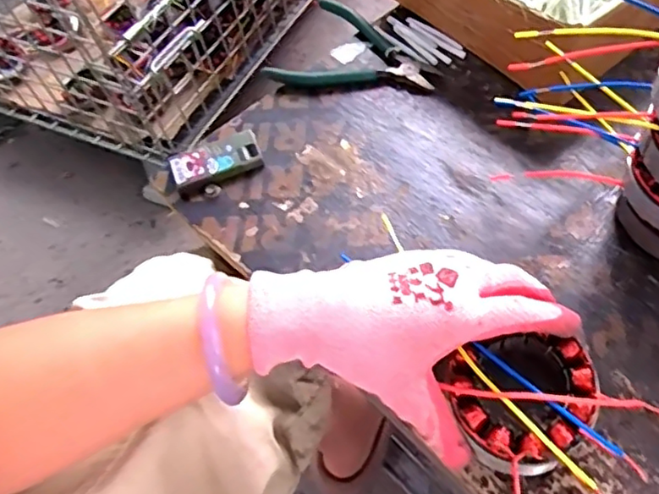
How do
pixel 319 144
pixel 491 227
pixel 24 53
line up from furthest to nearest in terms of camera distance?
pixel 24 53
pixel 319 144
pixel 491 227

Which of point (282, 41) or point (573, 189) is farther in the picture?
point (282, 41)

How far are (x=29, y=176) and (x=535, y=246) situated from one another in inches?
45.69

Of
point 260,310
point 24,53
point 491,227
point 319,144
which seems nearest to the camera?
point 260,310

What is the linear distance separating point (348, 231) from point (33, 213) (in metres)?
0.981

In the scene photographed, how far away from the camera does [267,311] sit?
32.0cm

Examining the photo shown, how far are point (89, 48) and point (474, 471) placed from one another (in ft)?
3.863

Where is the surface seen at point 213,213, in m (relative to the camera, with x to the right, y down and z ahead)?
(-0.083, -0.028, 0.480)

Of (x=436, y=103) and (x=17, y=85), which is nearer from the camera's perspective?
(x=436, y=103)

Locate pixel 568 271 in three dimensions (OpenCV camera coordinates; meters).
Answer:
(0.170, 0.017, 0.414)

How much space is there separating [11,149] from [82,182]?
181mm

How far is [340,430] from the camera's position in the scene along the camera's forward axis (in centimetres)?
68.3

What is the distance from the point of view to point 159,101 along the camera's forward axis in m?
1.073

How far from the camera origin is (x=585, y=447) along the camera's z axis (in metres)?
0.358

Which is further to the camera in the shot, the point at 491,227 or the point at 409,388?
the point at 491,227

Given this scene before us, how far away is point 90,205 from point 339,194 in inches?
35.27

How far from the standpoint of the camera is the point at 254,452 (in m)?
0.413

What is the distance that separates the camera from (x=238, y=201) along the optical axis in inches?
18.93

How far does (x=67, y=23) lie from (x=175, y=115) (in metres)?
0.400

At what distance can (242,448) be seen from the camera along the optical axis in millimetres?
406

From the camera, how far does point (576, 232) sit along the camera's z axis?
430 mm

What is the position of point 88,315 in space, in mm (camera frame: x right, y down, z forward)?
(-123, 33, 358)

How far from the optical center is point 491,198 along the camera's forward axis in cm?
45.3
